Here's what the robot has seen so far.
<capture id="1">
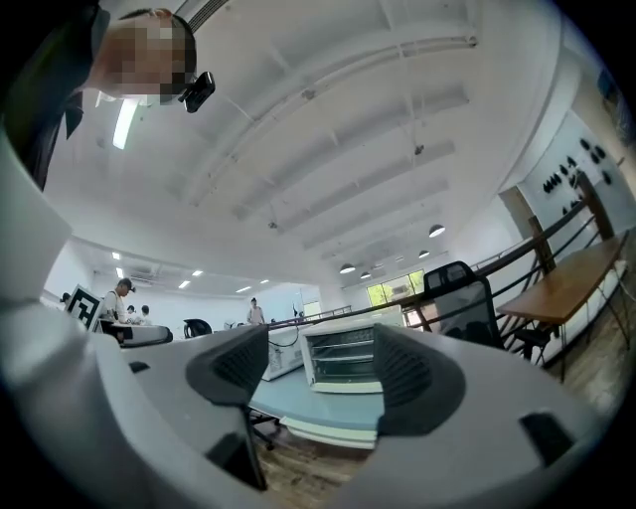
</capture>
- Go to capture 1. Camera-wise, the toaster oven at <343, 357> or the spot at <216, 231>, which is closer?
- the toaster oven at <343, 357>
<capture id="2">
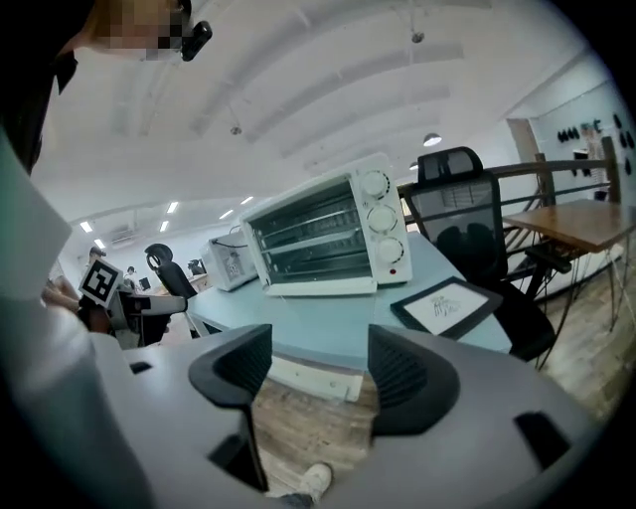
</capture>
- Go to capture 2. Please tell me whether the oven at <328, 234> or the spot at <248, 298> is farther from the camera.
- the spot at <248, 298>
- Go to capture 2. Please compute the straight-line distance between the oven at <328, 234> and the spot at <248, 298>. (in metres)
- approx. 0.35 m
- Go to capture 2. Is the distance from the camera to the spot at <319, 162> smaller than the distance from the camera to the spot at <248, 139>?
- no
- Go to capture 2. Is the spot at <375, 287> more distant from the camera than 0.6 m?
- no
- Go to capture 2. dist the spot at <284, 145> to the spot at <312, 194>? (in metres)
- approx. 4.51 m
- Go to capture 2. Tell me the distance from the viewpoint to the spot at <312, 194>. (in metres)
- approx. 0.31 m
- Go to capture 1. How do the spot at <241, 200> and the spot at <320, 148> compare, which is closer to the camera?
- the spot at <320, 148>
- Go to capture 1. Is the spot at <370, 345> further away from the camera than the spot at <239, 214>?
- no
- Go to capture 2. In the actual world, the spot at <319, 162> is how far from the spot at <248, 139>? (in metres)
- approx. 2.44 m
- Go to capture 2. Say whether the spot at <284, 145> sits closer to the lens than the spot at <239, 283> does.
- no
